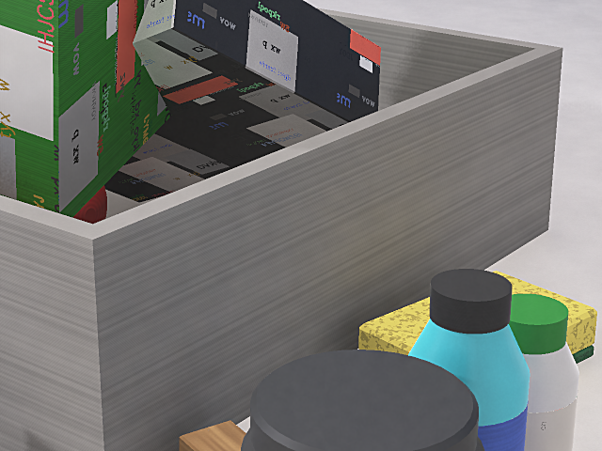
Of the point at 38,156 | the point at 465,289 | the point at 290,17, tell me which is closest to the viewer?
the point at 465,289

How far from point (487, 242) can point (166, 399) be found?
282 millimetres

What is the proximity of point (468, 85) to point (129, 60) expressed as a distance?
7.40 inches

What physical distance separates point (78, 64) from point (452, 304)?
23.2 centimetres

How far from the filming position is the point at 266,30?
0.694 m

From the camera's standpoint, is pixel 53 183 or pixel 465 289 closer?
pixel 465 289

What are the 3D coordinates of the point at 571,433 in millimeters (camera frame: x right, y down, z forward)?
(110, 85, 536)

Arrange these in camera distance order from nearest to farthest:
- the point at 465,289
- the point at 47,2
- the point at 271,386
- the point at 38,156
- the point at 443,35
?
the point at 271,386 < the point at 465,289 < the point at 47,2 < the point at 38,156 < the point at 443,35

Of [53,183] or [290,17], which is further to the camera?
[290,17]

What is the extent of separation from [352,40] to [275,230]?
0.612 feet

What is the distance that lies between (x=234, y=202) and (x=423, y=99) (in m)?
0.164

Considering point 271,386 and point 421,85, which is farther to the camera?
point 421,85

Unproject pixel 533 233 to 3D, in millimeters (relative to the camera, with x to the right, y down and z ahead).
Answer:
(147, 5, 832)

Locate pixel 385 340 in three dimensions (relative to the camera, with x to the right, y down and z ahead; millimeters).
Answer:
(41, 56, 640)

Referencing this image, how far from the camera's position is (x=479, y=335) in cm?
47.7

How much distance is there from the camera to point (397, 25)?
0.859 meters

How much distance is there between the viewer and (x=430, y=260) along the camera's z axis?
0.730 m

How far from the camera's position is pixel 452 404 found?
438 millimetres

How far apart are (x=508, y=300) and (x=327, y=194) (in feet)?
0.561

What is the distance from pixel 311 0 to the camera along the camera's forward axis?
1524 mm

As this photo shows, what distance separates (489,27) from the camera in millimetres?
1397

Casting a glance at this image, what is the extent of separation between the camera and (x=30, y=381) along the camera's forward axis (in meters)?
0.558

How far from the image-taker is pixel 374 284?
68.7cm
